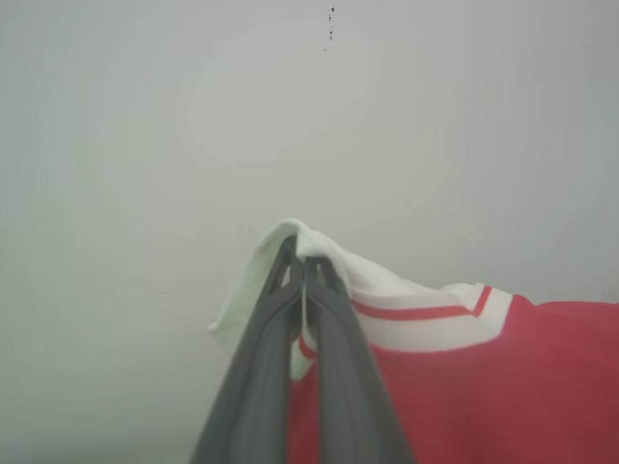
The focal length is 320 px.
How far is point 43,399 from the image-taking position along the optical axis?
1.526 feet

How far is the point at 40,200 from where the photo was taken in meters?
0.391

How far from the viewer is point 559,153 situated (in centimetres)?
45.2

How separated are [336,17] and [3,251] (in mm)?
523

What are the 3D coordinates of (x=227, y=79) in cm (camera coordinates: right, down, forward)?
(-10.1, -18.7, 37.8)

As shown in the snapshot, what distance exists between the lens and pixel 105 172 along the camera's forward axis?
390 millimetres

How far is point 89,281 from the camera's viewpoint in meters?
0.424

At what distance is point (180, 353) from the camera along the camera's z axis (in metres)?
0.464

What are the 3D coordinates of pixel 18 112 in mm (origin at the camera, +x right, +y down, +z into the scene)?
(-347, -142, 361)

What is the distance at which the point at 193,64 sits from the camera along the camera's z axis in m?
0.370

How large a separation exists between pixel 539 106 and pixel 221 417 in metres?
0.556

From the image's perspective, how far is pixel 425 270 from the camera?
47.2 centimetres

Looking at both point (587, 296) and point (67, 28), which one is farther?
point (587, 296)

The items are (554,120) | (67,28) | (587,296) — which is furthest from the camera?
(587,296)

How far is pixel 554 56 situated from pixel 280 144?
0.410m

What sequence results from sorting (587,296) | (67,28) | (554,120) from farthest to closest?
(587,296), (554,120), (67,28)

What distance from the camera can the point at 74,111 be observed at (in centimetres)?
36.8

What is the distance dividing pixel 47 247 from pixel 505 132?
0.646 meters

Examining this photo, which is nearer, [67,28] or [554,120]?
[67,28]

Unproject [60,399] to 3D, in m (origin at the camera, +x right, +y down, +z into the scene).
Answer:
(-0.371, 0.250, 0.467)

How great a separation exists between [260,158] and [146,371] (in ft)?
1.161

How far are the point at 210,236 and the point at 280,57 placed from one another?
24.5 cm

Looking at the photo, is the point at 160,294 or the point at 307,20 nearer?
the point at 307,20
